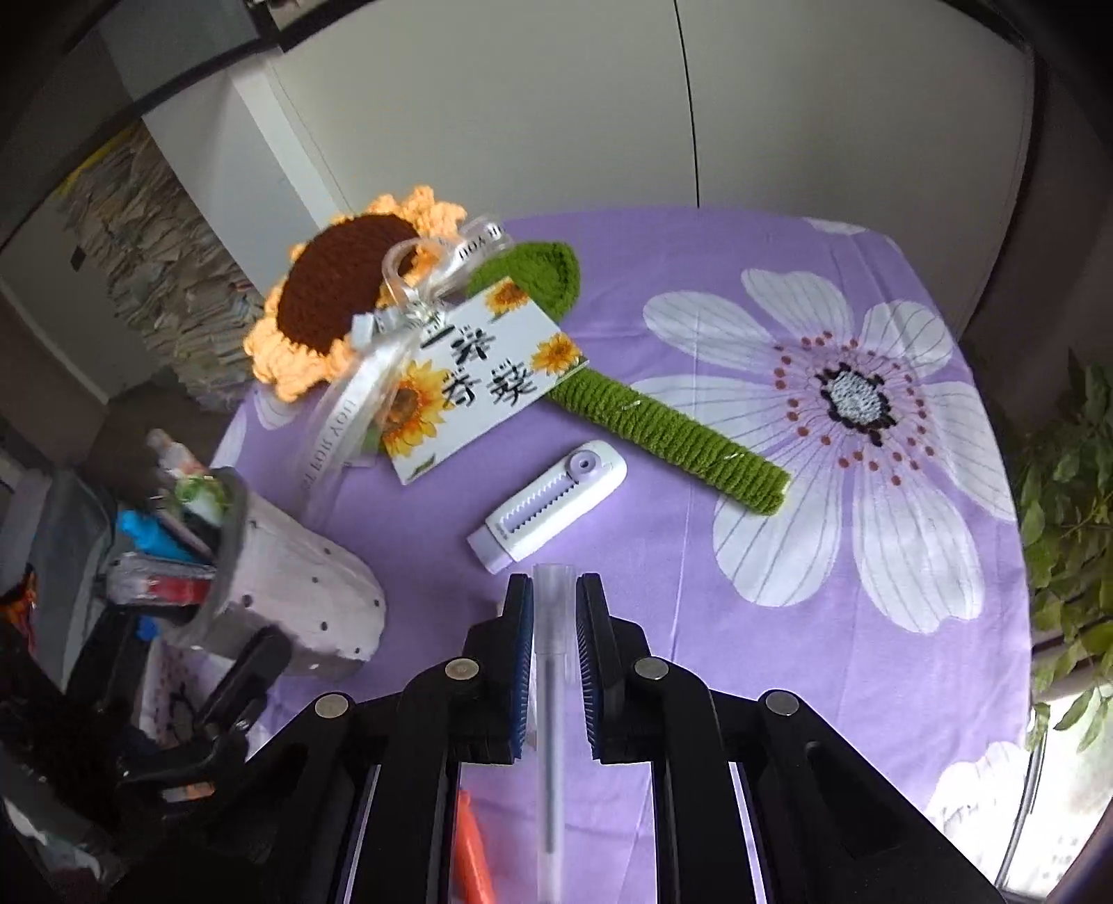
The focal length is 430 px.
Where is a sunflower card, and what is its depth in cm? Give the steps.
Pixel: (496, 352)
Endpoints: (384, 426), (549, 318)
Size in pixels = sqrt((549 - 384)^2 + (426 - 318)^2) = 197 px
Physical size: about 10.5 cm
Distance = focal length * physical size / size in pixels = 430 * 10.5 / 197 = 22.9 cm
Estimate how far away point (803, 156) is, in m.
0.361
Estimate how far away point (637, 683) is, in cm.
7.4
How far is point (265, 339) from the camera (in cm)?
26.9
